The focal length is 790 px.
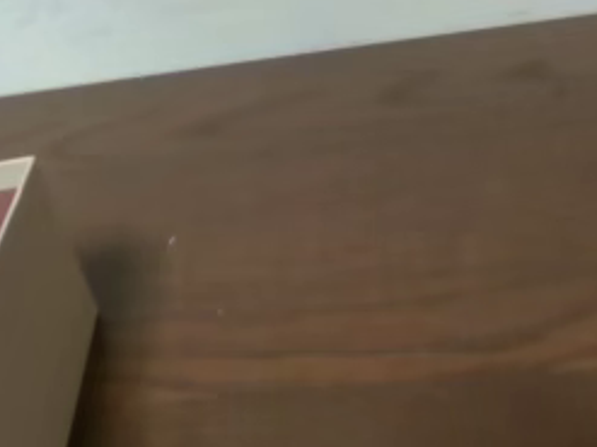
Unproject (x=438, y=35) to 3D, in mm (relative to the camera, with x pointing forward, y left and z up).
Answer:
(602, -108, 146)

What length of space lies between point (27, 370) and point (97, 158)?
0.256 m

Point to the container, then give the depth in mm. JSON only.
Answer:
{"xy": [18, 399], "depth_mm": 290}

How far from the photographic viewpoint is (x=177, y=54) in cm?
62.4

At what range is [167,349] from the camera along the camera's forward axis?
369mm

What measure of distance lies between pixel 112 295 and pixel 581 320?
0.753 ft

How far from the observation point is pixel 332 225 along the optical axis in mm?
427

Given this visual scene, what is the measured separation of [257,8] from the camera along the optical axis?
59.6 cm

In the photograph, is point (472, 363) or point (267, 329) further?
point (267, 329)

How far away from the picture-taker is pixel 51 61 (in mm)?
633

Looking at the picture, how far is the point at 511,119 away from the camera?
0.484 metres

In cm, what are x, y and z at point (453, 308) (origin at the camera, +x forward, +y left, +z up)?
(36.0, -7.0, -3.8)

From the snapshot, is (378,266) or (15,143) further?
(15,143)

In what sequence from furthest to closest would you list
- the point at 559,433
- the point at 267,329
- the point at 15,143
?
the point at 15,143 → the point at 267,329 → the point at 559,433

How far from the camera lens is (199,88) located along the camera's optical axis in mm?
600

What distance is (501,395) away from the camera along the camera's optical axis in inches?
12.41

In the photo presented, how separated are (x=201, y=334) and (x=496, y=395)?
0.138 meters

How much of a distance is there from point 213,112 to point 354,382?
284 millimetres
